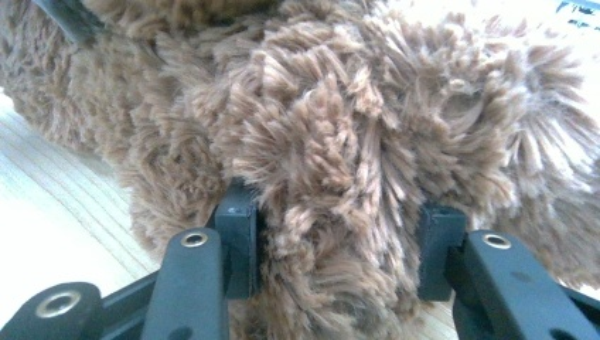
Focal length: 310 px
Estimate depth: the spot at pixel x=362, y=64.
75 mm

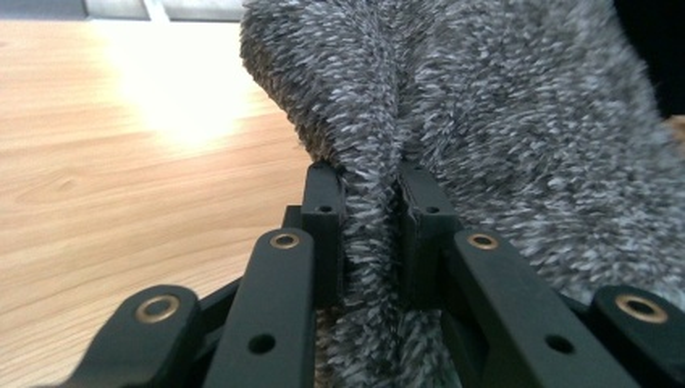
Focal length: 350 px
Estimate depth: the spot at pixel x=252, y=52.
107 mm

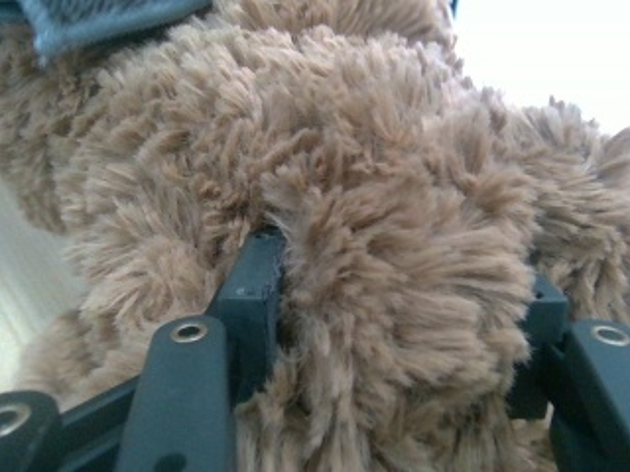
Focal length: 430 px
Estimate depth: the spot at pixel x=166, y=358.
64 mm

